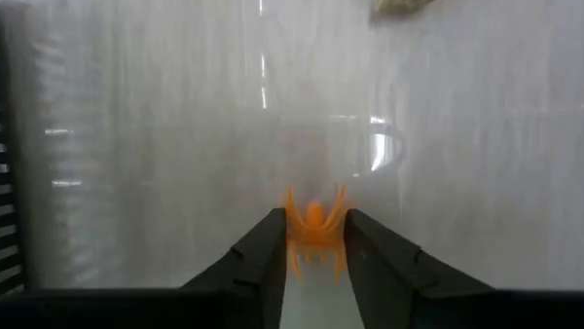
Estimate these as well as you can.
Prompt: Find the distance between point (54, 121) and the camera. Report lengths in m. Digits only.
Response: 0.110

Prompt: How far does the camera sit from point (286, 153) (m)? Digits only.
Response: 0.107

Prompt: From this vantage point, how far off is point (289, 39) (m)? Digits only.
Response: 0.106

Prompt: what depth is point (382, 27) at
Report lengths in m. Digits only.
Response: 0.105

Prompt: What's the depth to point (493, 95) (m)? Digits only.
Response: 0.104

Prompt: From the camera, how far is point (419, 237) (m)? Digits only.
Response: 0.106

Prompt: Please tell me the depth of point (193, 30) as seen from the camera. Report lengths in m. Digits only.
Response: 0.107

